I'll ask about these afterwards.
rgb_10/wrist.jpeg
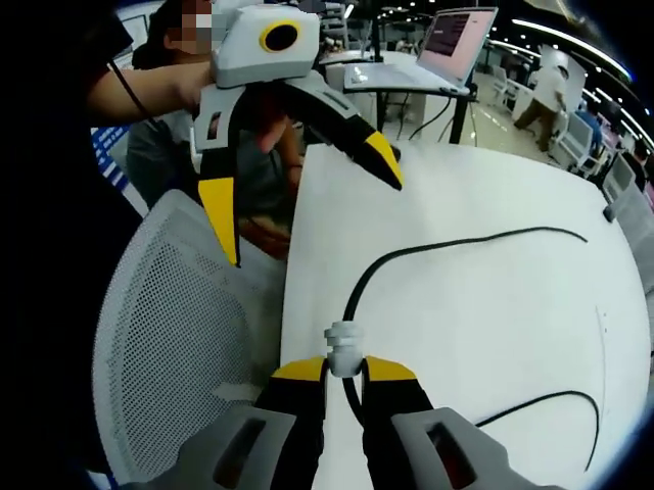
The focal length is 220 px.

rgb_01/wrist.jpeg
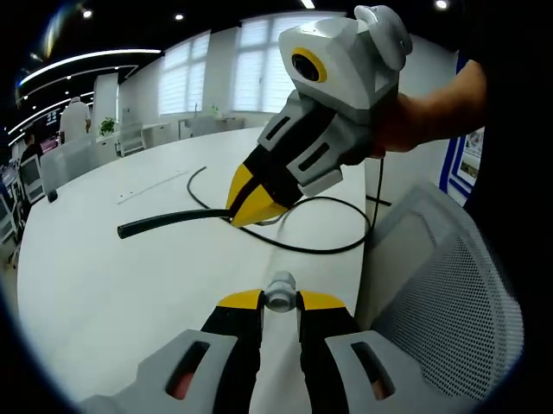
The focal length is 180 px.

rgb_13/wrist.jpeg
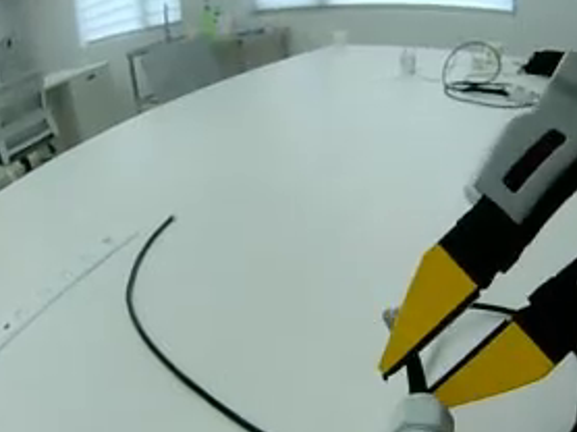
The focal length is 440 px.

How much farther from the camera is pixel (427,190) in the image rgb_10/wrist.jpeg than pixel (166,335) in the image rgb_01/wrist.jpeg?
19.6 centimetres
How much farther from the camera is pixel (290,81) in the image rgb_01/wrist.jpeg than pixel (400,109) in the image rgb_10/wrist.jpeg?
41.1 centimetres
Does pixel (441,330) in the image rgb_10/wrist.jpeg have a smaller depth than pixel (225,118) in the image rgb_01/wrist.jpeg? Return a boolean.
true
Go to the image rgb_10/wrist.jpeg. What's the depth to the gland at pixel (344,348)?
11.0 centimetres
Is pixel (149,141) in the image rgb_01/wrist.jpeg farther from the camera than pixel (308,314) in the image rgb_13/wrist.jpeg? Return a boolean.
true
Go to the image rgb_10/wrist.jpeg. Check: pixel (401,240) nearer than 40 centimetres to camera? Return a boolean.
true
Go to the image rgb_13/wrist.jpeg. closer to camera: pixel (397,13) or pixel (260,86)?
pixel (260,86)
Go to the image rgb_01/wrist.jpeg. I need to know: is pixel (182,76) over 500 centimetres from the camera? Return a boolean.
false
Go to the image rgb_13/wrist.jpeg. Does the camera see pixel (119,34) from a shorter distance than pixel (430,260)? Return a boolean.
false
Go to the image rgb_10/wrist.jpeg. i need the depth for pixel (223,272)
23.6 centimetres
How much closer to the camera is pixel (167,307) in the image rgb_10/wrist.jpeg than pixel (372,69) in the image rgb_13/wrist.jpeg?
131.4 centimetres
